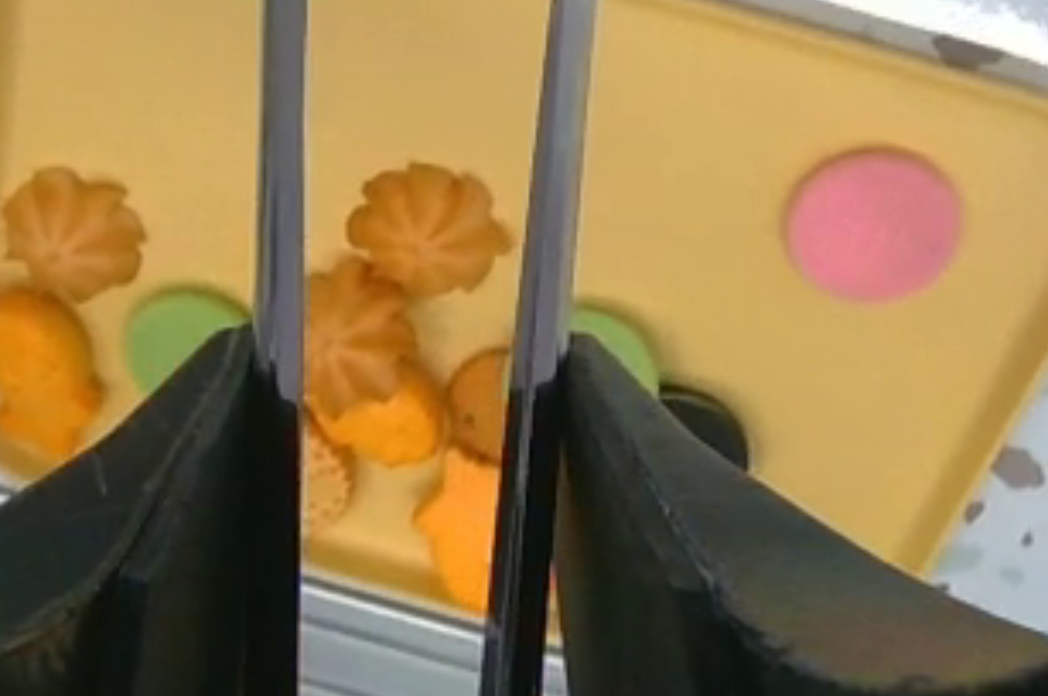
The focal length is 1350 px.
If the gripper were directly over the pink disc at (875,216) but should be over the orange cookie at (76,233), which way should it shift to correct the error, right or left? left
If this photo were printed on clear film and viewed from the back, would the pink disc be on the left or right of the orange cookie? left
